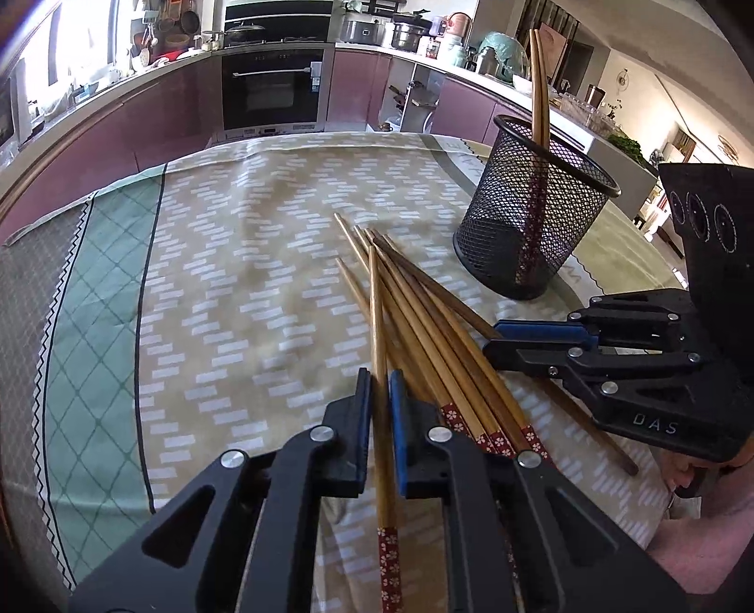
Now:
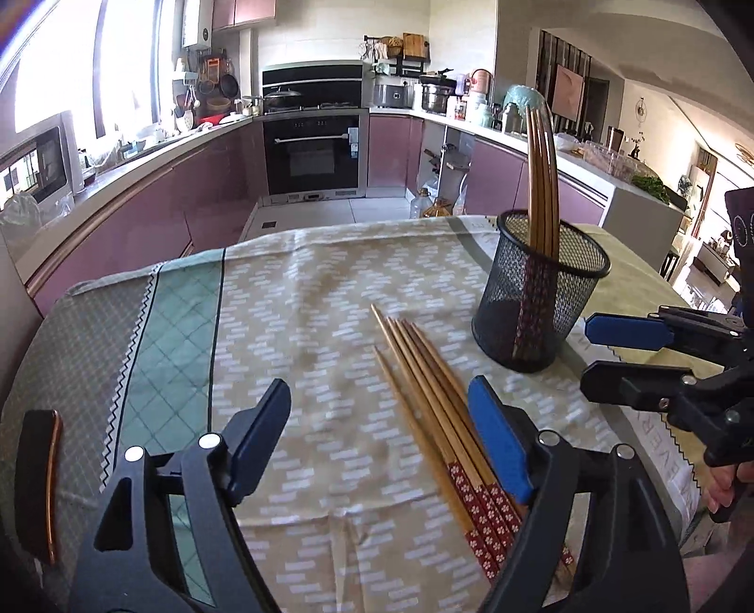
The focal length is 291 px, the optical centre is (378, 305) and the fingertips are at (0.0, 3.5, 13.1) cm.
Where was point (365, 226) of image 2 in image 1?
[328, 135]
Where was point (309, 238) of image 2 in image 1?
[264, 145]
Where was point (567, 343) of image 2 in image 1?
[558, 274]
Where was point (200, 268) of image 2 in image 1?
[138, 186]
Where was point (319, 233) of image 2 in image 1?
[275, 141]
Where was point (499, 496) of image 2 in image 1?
[505, 448]
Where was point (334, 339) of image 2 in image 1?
[289, 251]
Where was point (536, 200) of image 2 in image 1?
[539, 101]
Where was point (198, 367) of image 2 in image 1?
[125, 298]
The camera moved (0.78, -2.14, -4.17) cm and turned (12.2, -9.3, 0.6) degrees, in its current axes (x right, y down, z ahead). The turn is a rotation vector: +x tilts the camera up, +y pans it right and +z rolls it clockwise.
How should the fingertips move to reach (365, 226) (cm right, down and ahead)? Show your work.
Same point in image 1: (328, 135)
Lens distortion: too large to triangulate
Depth by eye ≈ 32.9 cm
Right of the camera ≈ -1.6 cm
Down from the camera ≈ -9.1 cm
Offset = (right, down, depth) - fingertips = (-1.6, -9.1, 32.9) - (0.0, 3.5, 13.1) = (-1.6, -12.6, 19.8) cm
If I closed now, would that point be between the fingertips? no
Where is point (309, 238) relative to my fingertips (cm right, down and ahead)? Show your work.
Same point in image 1: (264, 145)
Lens distortion: too large to triangulate
Depth by eye ≈ 30.7 cm
Right of the camera ≈ -7.6 cm
Down from the camera ≈ -7.3 cm
Offset = (right, down, depth) - fingertips = (-7.6, -7.3, 30.7) - (0.0, 3.5, 13.1) = (-7.6, -10.8, 17.6) cm
If I closed now, would that point be between the fingertips? no
